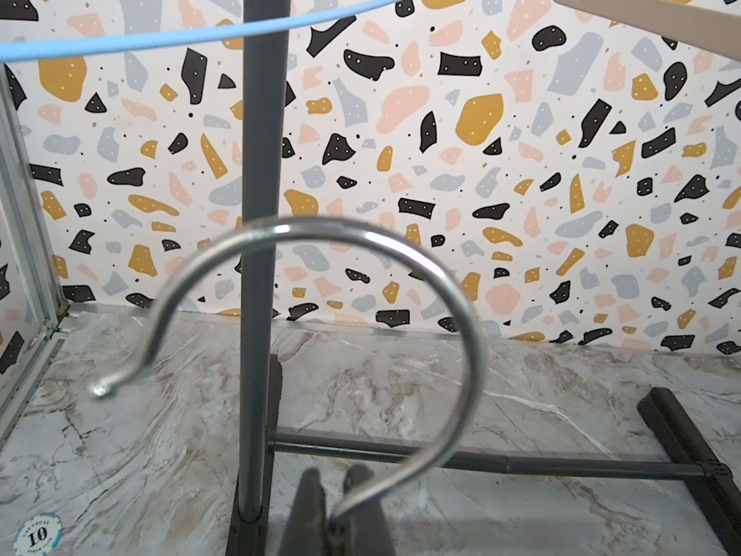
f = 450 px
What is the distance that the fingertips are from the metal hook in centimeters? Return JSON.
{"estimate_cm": 1.6}
